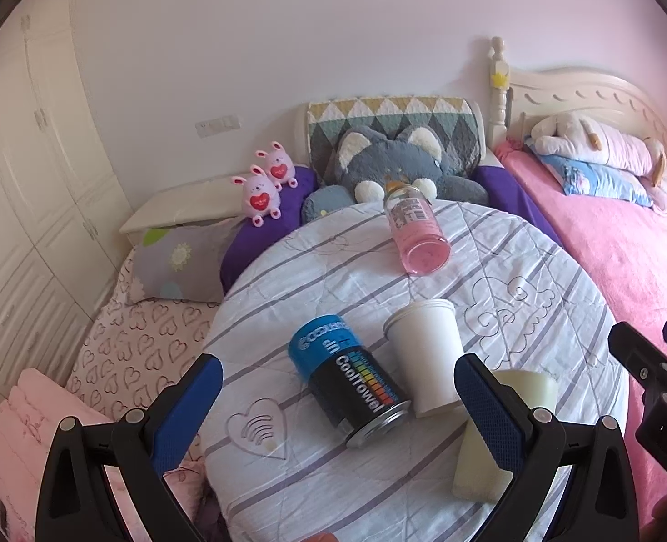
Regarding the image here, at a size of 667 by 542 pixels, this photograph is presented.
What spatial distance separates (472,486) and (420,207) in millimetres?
324

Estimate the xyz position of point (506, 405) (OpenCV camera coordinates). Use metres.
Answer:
(0.055, 0.042, 0.068)

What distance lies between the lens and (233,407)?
252mm

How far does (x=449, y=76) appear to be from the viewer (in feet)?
2.913

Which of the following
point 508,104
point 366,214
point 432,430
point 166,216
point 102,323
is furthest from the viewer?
point 166,216

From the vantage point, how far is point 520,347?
24.9 centimetres

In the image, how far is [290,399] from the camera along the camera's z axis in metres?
0.255

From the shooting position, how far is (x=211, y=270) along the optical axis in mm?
935

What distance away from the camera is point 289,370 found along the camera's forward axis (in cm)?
27.9

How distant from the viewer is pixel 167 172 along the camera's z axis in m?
1.395

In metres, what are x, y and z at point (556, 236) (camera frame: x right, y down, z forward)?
(0.593, -0.093, 0.567)

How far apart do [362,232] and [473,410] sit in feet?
1.194

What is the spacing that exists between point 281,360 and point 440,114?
102.3cm

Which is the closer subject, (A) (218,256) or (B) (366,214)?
(B) (366,214)

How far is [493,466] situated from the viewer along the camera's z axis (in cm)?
13.4

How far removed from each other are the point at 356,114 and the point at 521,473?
1.112m

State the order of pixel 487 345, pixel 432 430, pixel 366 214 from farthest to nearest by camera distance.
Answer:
pixel 366 214 → pixel 487 345 → pixel 432 430

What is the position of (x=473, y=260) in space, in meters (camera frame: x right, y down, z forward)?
(0.195, -0.016, 0.357)

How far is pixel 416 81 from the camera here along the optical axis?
936 mm

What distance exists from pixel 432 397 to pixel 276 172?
0.851 metres

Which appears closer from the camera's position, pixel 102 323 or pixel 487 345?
pixel 487 345

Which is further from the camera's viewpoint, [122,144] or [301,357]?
[122,144]

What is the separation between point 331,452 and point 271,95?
1.310m
